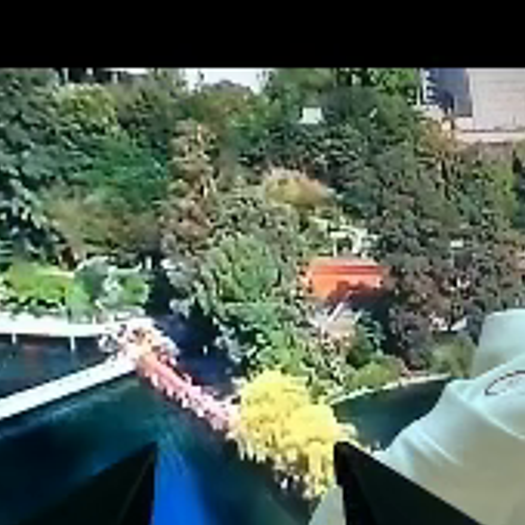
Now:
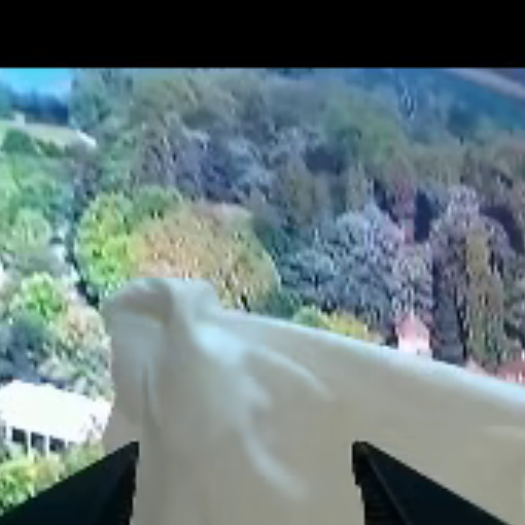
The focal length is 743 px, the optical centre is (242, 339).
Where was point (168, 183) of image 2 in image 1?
out of view
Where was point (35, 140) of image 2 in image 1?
out of view
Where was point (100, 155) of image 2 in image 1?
out of view
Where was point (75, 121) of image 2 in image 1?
out of view
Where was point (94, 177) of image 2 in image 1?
out of view
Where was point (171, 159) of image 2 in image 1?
out of view
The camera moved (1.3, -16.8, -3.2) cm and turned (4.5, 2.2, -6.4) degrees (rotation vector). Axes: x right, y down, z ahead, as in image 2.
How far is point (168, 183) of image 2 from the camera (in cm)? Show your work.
Same point in image 1: out of view, so can't triangulate
Estimated depth ≈ 38.0 cm
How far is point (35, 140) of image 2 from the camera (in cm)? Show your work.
Same point in image 1: out of view, so can't triangulate
Estimated depth ≈ 36.2 cm
